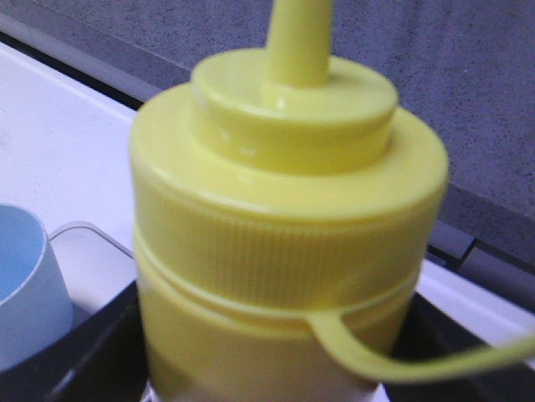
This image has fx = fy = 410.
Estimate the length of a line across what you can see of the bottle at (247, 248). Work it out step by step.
Real size ≈ 6.5 cm
Endpoints: (140, 298), (446, 156)
Size in pixels = √((446 − 140)² + (298 − 156)²) = 337 px
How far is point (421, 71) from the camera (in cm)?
40.6
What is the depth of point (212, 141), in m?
0.070
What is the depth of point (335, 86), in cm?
7.4
